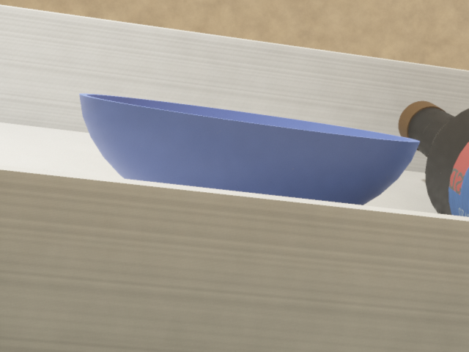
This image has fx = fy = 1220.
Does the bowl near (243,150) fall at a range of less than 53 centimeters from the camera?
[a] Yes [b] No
a
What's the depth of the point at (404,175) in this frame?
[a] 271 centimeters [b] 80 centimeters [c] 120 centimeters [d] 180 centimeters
b
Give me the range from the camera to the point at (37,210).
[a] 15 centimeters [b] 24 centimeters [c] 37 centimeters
c
